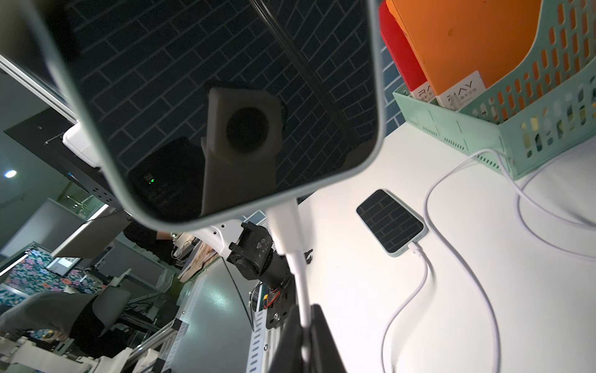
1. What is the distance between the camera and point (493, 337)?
Depth: 0.205 metres.
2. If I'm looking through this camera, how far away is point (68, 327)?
It's 1.559 metres away.
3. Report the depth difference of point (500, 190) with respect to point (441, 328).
The gap is 0.055 metres.
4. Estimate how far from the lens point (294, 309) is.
It's roughly 0.088 metres from the lens.
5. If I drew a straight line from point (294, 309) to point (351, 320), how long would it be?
Looks like 0.271 metres.
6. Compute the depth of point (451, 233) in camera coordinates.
About 0.297 metres.
